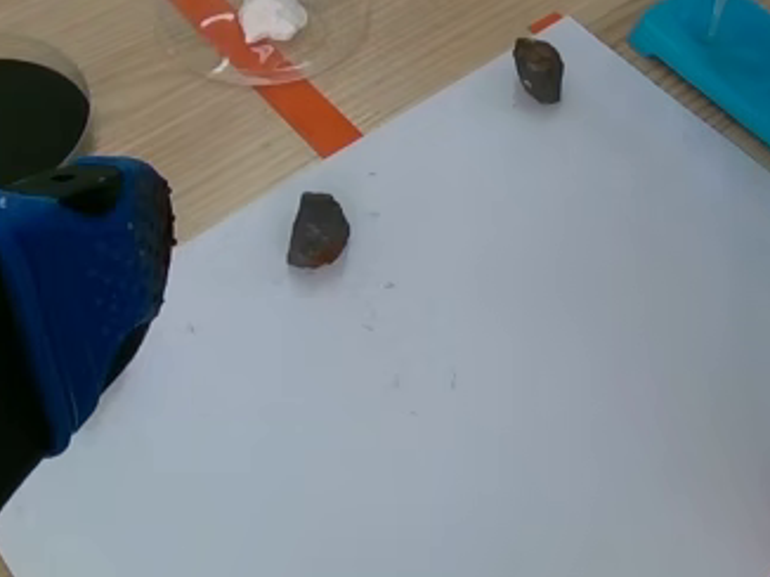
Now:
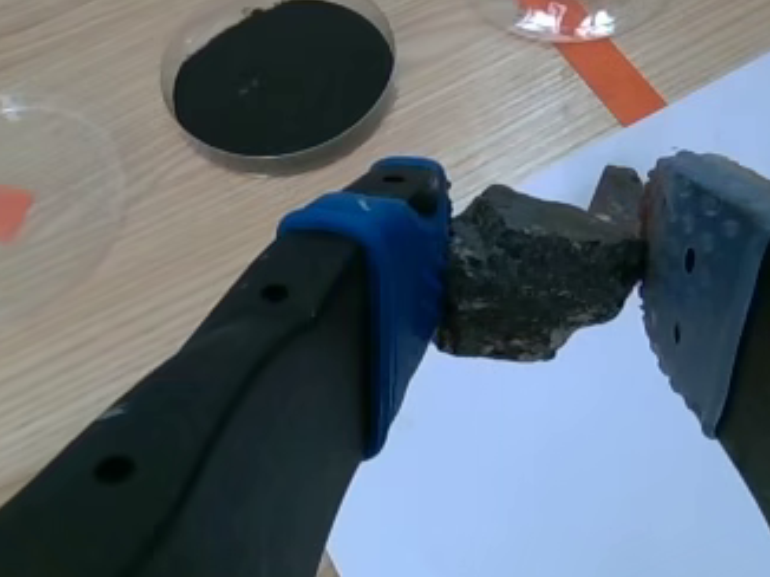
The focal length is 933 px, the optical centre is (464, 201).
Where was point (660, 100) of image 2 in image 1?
[356, 131]
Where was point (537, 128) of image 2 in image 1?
[239, 166]
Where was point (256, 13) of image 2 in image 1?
out of view
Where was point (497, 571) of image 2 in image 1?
out of view
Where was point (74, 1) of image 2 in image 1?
out of view
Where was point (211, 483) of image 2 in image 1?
on the gripper
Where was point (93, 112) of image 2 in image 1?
out of view
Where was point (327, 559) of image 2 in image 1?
out of view
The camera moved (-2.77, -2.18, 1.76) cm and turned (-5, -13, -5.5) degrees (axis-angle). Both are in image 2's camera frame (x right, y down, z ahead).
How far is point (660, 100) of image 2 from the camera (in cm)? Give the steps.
Match in image 1: (356, 131)
Lens distortion: small
With the camera's turn undone = (356, 131) rotated by (5, 13, 5.5) degrees = (580, 48)
Shift in x = 580 - 660 = -80 px
Pixels from centre = 580 - 464 = 116 px
Depth = (focal length * move right - pixels from centre * move ahead) / shift = (933 * (-2.77) - 116 * 1.76) / (-80) = (-2584.41 - 204.16) / (-80) = -2788.57 / (-80) = 34.9 cm
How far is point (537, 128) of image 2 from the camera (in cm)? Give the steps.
Match in image 1: (239, 166)
Lens distortion: small
With the camera's turn undone = (239, 166) rotated by (5, 13, 5.5) degrees = (462, 75)
Shift in x = 462 - 537 = -75 px
Pixels from centre = 462 - 464 = -2 px
Depth = (focal length * move right - pixels from centre * move ahead) / shift = (933 * (-2.77) - (-2) * 1.76) / (-75) = (-2584.41 - (-3.52)) / (-75) = -2580.89 / (-75) = 34.4 cm
